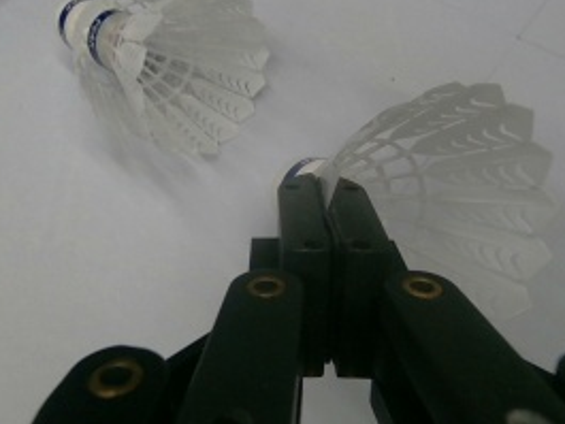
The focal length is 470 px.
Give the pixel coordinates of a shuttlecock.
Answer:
(453, 173)

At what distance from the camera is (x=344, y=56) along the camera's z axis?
0.651 feet

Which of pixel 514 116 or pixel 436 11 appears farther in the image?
pixel 436 11

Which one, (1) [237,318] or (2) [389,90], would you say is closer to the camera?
(1) [237,318]

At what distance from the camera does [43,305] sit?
0.612ft

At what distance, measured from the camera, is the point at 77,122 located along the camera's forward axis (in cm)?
21.3

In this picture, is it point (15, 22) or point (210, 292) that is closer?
point (210, 292)

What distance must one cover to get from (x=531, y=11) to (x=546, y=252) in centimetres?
10.7

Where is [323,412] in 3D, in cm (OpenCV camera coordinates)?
(1.3, 6.6, 15.5)

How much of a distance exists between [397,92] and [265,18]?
0.073 m

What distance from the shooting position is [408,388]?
0.222 ft

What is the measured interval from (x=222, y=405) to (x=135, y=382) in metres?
0.013

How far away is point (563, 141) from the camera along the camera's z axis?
170 millimetres

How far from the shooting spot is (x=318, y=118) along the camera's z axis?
0.626ft

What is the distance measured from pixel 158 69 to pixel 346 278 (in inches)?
6.30

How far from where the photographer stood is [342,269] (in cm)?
8.1

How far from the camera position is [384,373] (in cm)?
7.6

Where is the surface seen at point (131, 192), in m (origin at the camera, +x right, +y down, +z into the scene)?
(-0.064, -0.008, 0.196)
